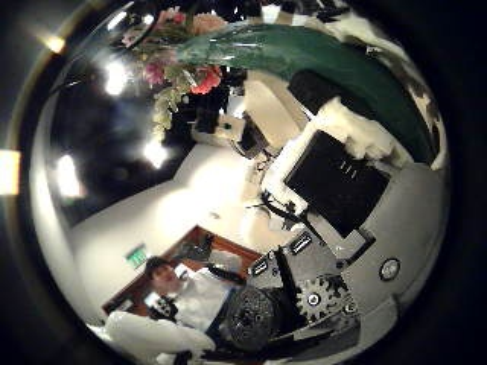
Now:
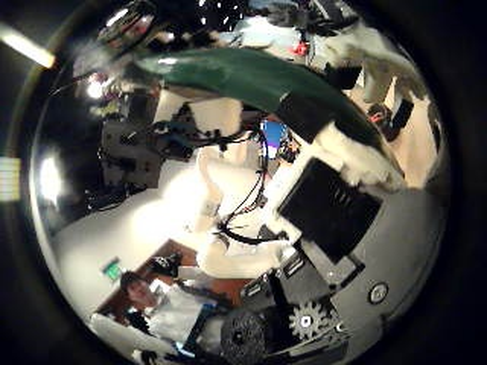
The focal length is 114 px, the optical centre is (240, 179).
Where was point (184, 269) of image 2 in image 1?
[216, 254]
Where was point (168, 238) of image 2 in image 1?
[195, 223]
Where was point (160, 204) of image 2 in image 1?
[186, 192]
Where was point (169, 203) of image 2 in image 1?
[195, 190]
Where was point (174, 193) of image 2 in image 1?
[200, 182]
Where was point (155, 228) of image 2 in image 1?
[182, 215]
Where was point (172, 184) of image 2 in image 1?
[199, 172]
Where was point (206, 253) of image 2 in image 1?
[247, 233]
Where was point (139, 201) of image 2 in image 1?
[164, 190]
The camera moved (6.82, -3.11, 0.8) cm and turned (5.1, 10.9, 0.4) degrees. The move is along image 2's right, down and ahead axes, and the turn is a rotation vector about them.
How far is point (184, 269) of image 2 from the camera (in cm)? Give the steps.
Same point in image 1: (216, 254)
Lens distortion: too large to triangulate
Depth by eye: about 43.3 cm
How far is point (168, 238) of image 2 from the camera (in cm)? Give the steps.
Same point in image 1: (195, 223)
Lens distortion: too large to triangulate
Depth by eye: about 136.6 cm
